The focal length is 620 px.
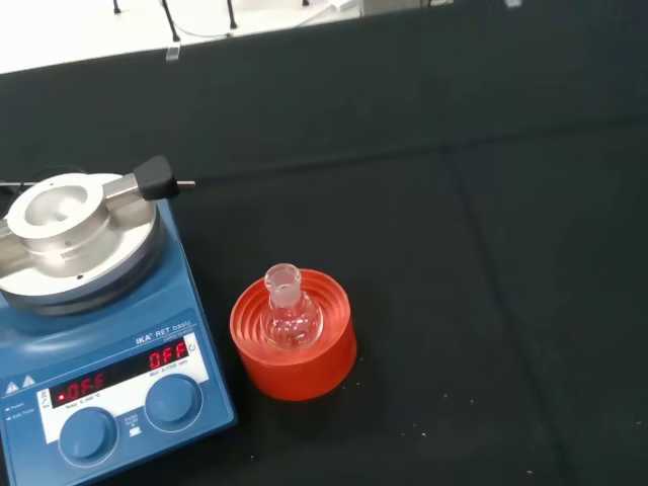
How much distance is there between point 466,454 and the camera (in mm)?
433

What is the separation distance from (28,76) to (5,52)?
1.923 meters

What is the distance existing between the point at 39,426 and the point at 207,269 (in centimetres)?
20.2

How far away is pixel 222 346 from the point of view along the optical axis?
0.525 m

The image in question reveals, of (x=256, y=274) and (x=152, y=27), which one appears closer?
(x=256, y=274)

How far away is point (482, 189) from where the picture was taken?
24.48 inches

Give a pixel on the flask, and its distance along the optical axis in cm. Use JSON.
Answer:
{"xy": [290, 316], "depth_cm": 45.9}

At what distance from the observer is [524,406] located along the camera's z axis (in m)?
0.453

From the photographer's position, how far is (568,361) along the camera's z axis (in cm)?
47.4

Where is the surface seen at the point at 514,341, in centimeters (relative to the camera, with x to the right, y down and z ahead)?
(14.9, 7.8, 49.2)

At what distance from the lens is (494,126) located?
69.4 cm

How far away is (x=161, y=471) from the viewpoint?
453 millimetres

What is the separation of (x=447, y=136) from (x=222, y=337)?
1.119 feet

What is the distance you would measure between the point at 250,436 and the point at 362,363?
4.06 inches

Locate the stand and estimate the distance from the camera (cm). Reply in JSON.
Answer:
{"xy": [295, 356], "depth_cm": 45.5}

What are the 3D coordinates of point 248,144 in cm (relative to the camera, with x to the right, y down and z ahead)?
(-9.2, -11.8, 72.8)

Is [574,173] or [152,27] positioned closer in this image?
[574,173]

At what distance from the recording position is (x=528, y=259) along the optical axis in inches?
21.67

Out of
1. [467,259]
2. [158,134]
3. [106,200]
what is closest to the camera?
[106,200]
